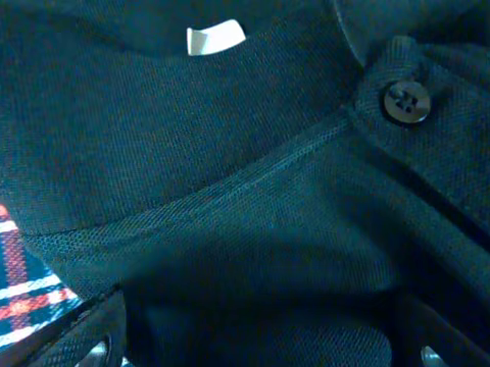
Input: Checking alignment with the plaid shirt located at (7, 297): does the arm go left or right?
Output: left
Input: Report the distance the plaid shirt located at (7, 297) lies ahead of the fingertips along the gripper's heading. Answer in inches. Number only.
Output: 0.5
